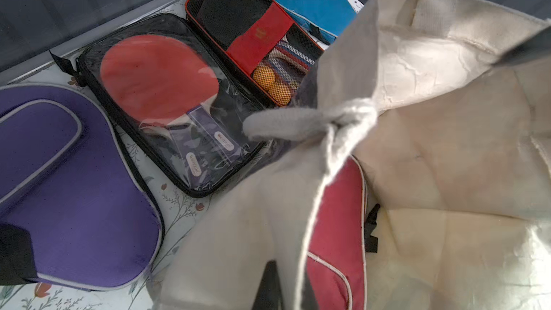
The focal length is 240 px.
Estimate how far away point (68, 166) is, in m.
0.298
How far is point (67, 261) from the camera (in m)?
0.264
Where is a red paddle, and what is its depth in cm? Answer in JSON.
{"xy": [157, 77], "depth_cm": 36.3}
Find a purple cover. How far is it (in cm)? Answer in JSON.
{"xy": [90, 218], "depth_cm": 28.4}
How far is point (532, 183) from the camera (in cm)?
19.6
